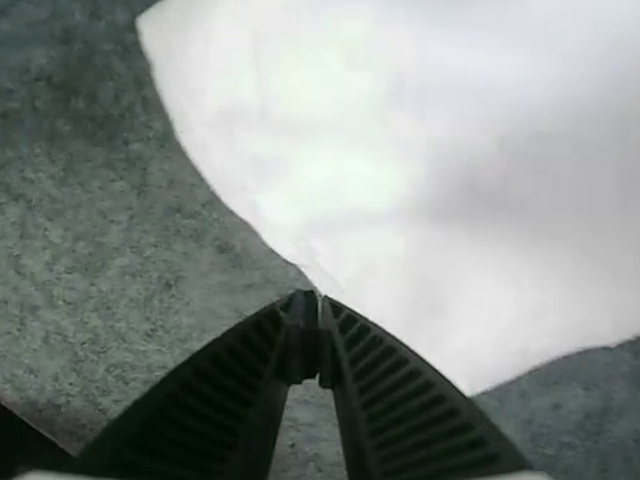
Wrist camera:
Is point (x=293, y=4) farther from the camera than point (x=524, y=270), or is it the other way around?

Point (x=524, y=270).

How far is point (x=621, y=315) from me, looking through this camera in inches?

8.2 inches.

Which one is less deep in the scene, point (x=387, y=73) or point (x=181, y=218)?

Point (x=387, y=73).

Estimate depth: point (x=182, y=411). I need it in inches.

3.7 inches.

